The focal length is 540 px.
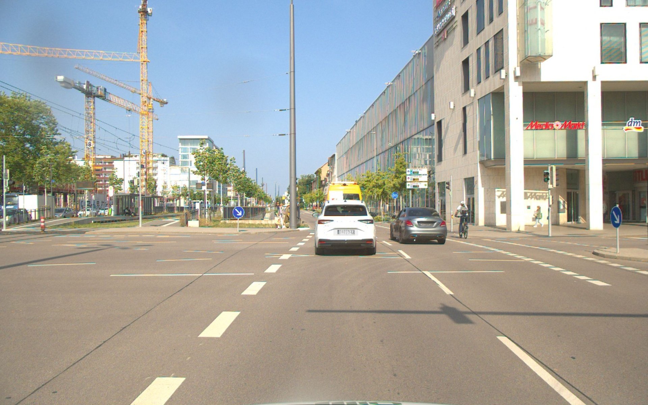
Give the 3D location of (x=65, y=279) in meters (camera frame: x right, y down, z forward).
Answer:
(-5.29, 1.53, 10.94)

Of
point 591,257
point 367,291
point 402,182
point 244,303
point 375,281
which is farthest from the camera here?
point 402,182

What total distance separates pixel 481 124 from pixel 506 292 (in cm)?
3268

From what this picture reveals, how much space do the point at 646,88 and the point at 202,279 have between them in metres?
37.6

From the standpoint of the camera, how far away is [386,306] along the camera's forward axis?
823 cm

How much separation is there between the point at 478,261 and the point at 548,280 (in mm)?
3386

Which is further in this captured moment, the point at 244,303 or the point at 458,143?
the point at 458,143

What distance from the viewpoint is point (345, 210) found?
15.4 meters

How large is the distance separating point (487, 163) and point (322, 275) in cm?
3126

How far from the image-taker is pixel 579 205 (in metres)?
44.1

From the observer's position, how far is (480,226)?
38907mm

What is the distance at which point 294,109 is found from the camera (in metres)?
35.5

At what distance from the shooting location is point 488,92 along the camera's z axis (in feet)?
127

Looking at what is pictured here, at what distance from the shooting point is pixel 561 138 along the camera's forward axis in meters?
38.6

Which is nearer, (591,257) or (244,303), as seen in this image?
(244,303)

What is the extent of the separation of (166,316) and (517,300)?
5.32 m

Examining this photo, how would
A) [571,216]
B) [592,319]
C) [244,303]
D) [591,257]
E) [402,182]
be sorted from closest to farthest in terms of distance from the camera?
[592,319] < [244,303] < [591,257] < [571,216] < [402,182]

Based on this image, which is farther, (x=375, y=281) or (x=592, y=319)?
(x=375, y=281)

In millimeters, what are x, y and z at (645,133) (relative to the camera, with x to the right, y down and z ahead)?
(22429, -4432, 38630)

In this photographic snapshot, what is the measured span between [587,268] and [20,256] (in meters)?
15.2

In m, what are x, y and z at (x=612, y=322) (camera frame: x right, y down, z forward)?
(3.71, 1.55, 7.15)

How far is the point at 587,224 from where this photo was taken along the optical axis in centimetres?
3557

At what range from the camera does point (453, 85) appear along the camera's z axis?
4659cm
